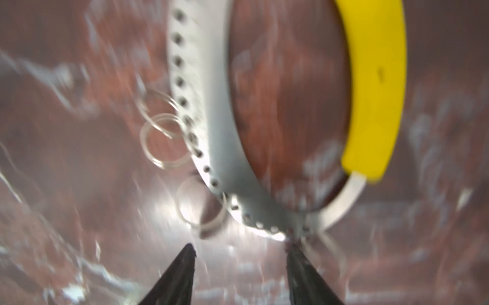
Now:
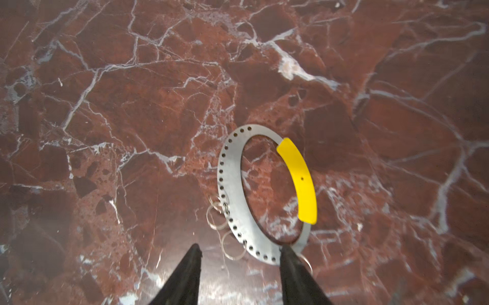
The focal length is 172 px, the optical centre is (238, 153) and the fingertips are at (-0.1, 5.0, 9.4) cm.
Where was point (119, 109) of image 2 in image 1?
out of view
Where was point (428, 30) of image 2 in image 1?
out of view
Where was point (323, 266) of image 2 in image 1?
[369, 258]
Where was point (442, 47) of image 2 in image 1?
out of view
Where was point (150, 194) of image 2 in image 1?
[48, 152]
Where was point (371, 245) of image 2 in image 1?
[478, 229]
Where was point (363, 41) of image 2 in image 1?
out of view
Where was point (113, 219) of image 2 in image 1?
[8, 193]
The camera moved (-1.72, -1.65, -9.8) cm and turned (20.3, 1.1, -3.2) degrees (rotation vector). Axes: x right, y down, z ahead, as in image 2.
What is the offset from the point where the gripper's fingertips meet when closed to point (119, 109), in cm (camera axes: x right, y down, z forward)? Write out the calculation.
Match in image 1: out of view, so can't triangulate
Depth by eye ≈ 20.5 cm
Right of the camera ≈ -14.1 cm
Down from the camera ≈ -4.9 cm
Offset = (right, down, depth) - fingertips = (-14.1, -4.9, 20.5) - (-0.1, 5.0, 9.4) = (-14.0, -9.9, 11.1) cm
Is that point where the fingertips would close? no
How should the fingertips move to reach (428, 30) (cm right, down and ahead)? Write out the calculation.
Match in image 1: out of view, so can't triangulate
Depth by eye ≈ 17.2 cm
Right of the camera ≈ 19.0 cm
Down from the camera ≈ -11.5 cm
Offset = (right, down, depth) - fingertips = (19.0, -11.5, 17.2) - (-0.1, 5.0, 9.4) = (19.1, -16.5, 7.8) cm
Is that point where the fingertips would close? no
